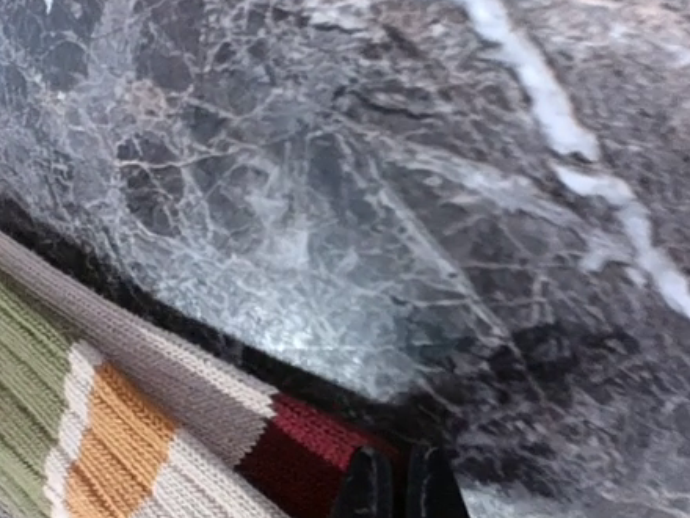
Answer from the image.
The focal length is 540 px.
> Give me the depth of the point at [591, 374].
Approximately 7.9cm
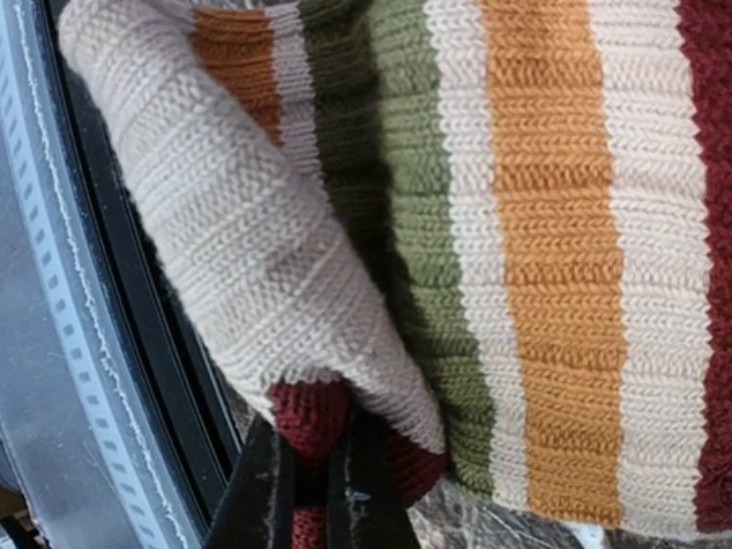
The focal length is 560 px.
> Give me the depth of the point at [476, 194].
Approximately 6.8cm
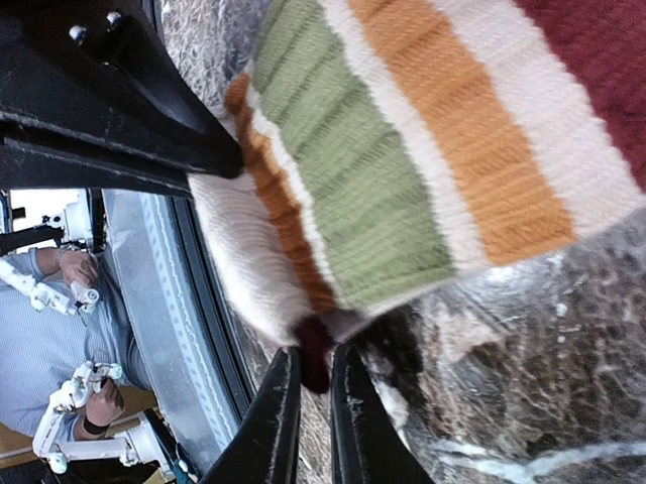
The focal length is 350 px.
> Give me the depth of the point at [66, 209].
Approximately 76.5cm
